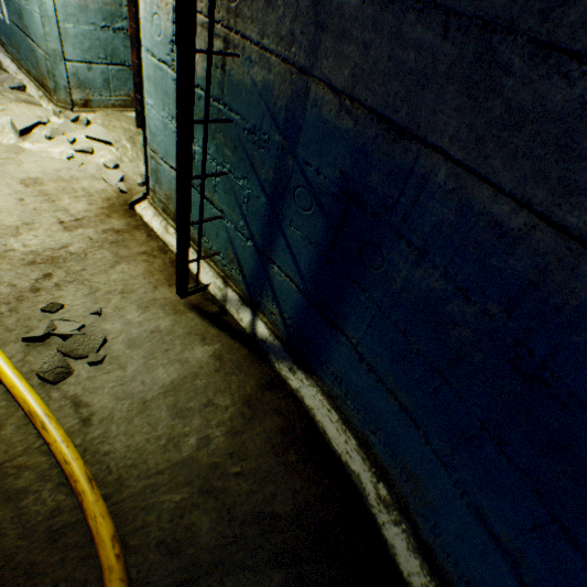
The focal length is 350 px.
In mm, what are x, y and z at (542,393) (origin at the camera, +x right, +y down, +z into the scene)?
(756, 304, 1020)

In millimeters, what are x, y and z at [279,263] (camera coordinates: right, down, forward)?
(-77, -172, 2073)

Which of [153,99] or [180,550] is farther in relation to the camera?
[153,99]

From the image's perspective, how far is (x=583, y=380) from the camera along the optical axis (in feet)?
3.01

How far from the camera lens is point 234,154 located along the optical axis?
2.04m

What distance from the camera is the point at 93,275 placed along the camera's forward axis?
8.38 ft

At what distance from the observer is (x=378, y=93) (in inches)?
50.1

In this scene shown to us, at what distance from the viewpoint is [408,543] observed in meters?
1.62

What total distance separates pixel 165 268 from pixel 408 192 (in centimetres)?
204

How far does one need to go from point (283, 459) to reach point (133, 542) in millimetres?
749

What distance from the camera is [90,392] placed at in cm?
195

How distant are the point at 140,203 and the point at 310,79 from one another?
7.14 feet

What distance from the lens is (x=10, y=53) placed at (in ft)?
15.1

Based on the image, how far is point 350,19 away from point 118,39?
3659 mm

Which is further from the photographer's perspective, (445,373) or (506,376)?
(445,373)

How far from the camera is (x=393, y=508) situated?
5.61 ft

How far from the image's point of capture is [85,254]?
268cm

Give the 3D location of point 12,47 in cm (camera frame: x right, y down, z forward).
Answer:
(-331, -291, 444)

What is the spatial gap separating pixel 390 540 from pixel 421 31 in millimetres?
2105

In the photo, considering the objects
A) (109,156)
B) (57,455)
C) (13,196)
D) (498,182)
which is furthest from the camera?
(109,156)

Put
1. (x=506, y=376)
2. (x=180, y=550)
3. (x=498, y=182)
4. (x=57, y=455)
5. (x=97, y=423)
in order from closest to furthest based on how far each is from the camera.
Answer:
(x=498, y=182) → (x=506, y=376) → (x=180, y=550) → (x=57, y=455) → (x=97, y=423)

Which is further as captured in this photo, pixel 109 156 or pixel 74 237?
pixel 109 156

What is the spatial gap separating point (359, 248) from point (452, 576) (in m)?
1.47
